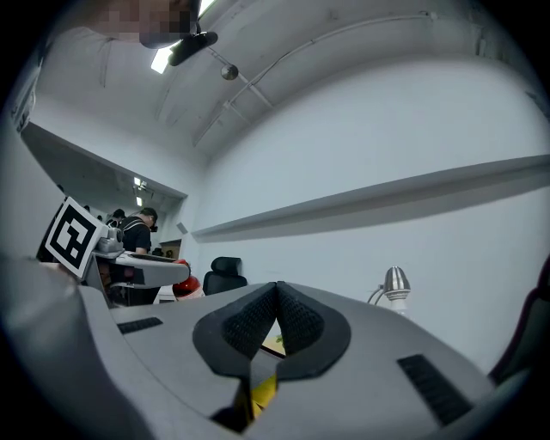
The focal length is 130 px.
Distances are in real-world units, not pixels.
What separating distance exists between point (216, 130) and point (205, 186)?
1.008m

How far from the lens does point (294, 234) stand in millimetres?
927

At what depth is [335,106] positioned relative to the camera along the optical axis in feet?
2.723

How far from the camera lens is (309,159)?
0.833m

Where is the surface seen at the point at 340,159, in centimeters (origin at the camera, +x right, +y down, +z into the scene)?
(38.5, -35.4, 68.7)

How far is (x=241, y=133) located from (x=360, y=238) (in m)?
2.179

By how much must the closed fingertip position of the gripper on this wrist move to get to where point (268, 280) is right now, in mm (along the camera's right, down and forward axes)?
(-50, 418, 829)

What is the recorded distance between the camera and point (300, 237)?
0.888 metres

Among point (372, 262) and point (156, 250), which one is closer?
point (372, 262)

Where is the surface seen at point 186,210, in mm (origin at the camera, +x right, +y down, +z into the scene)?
(-1554, -152, 1982)

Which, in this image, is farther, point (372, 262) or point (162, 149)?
point (162, 149)

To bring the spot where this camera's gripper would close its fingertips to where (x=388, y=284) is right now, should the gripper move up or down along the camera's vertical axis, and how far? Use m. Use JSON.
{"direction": "down", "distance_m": 0.092}

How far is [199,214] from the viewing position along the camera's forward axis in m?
1.852

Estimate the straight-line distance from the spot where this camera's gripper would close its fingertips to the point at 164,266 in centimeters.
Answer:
13.1

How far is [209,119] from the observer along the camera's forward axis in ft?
6.012

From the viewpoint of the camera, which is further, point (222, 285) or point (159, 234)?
point (159, 234)

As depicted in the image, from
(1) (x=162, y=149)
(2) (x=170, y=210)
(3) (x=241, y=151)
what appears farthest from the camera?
(2) (x=170, y=210)

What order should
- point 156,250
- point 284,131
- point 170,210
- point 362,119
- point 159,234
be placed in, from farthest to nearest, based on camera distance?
point 159,234 → point 170,210 → point 156,250 → point 284,131 → point 362,119

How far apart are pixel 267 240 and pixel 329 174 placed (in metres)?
0.680

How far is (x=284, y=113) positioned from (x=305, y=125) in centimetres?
55.3

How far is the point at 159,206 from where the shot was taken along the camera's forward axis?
4.875m

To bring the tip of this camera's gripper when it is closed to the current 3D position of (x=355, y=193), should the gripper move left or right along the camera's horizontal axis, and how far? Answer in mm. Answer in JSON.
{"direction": "right", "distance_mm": 430}

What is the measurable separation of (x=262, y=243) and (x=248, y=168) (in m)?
0.797

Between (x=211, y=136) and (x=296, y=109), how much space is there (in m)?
1.680

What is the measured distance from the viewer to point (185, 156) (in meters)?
2.080

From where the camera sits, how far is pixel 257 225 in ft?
3.927

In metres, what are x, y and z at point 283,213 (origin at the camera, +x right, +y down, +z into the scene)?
(0.052, -0.040, 0.953)
